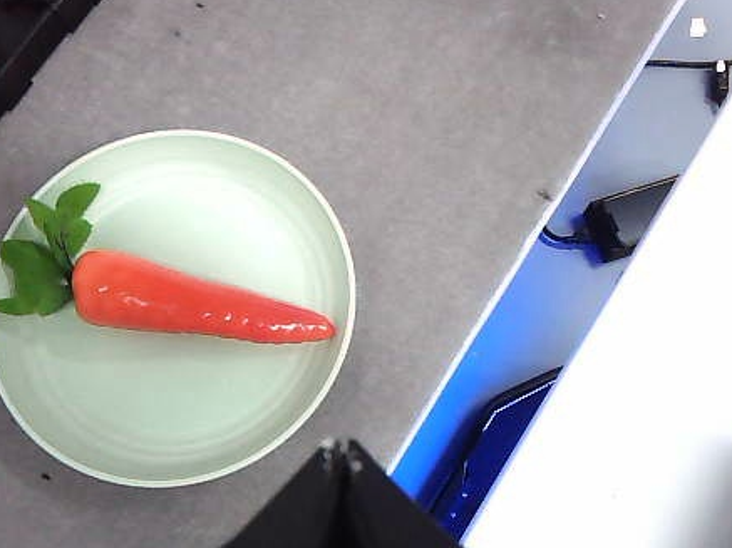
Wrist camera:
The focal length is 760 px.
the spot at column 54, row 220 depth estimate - 40.3 cm
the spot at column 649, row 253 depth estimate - 42.4 cm
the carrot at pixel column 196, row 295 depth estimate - 39.8 cm
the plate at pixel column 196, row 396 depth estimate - 40.5 cm
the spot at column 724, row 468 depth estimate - 38.4 cm
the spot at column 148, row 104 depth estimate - 46.7 cm
